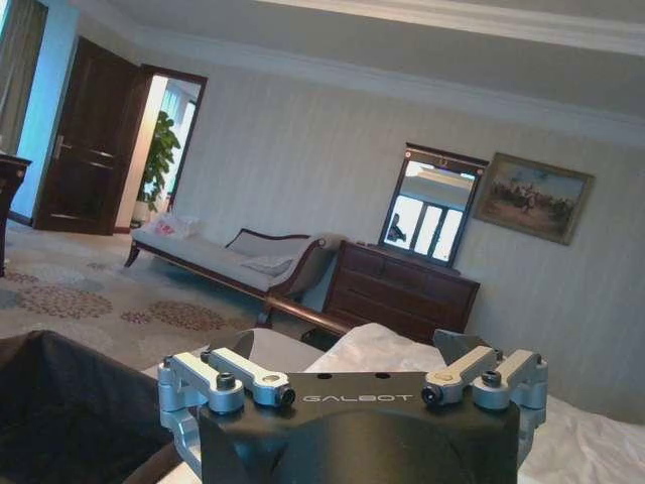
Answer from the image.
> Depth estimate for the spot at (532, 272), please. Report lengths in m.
approx. 4.56 m
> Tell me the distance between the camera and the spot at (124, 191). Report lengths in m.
approx. 6.05 m
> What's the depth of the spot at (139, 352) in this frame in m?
approx. 2.91 m
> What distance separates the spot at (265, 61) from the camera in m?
approx. 5.33 m
